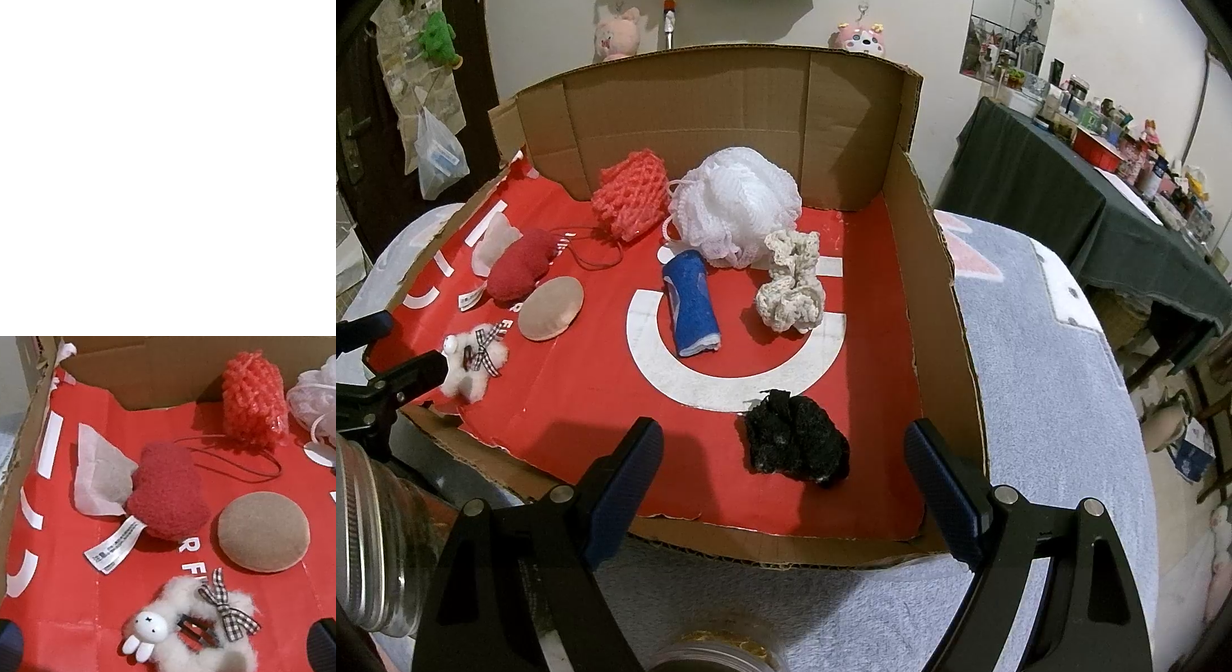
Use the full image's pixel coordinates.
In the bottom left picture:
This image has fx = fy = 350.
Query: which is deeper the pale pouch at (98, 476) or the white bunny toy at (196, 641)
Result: the pale pouch
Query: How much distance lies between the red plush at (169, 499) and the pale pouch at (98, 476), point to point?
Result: 1.6 inches
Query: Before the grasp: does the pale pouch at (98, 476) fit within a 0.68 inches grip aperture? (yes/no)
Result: no
